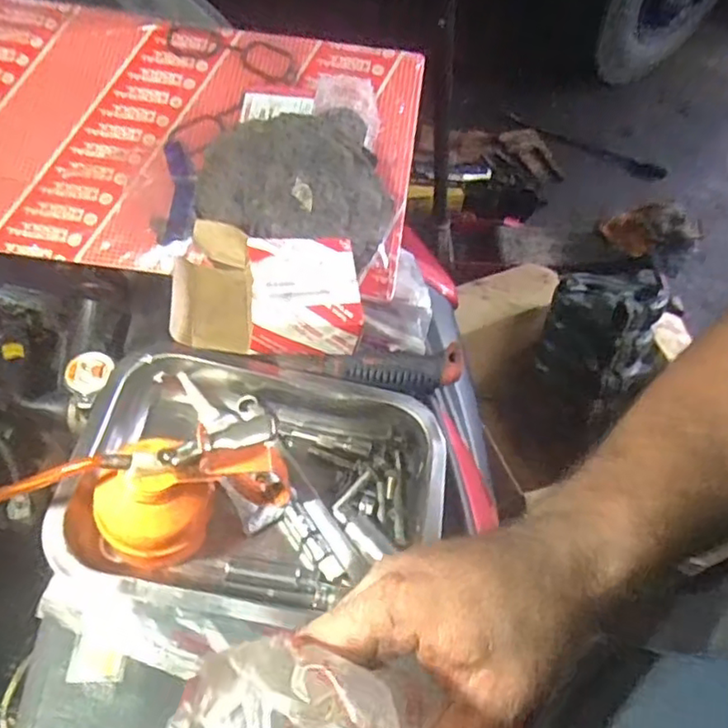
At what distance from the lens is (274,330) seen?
48.7cm

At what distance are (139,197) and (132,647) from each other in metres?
0.400

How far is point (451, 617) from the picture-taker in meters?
0.242

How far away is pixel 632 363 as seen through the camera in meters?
1.281

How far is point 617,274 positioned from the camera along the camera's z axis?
1.669m

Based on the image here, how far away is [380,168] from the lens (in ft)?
2.031

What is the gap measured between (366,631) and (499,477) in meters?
0.937

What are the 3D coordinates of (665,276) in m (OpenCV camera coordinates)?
(0.804, -0.234, 1.704)

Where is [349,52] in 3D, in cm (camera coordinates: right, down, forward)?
(-1.5, -33.1, 68.1)

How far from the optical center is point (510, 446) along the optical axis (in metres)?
1.418

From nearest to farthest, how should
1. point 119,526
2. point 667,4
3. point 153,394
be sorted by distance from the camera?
point 119,526, point 153,394, point 667,4

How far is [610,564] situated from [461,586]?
7.0 centimetres

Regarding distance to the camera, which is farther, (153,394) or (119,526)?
(153,394)

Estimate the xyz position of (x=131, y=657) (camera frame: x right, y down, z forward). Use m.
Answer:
(-0.148, 0.187, 0.408)

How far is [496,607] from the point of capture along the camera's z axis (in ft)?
0.805

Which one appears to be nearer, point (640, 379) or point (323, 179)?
point (323, 179)

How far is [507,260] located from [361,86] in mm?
1091

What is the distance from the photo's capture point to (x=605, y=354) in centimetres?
128.2

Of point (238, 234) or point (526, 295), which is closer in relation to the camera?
point (238, 234)

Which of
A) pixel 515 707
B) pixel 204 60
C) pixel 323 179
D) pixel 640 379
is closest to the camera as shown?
pixel 515 707

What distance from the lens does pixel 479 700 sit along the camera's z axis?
0.795ft

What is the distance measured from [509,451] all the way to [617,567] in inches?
46.29

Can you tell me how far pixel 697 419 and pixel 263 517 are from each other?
290 mm
